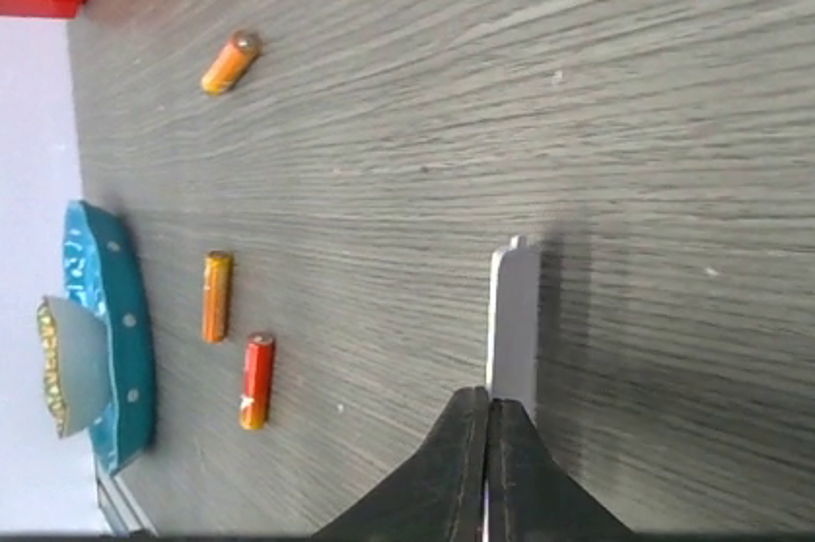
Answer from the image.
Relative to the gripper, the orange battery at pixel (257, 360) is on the left.
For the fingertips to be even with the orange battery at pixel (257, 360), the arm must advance 9.6 centimeters.
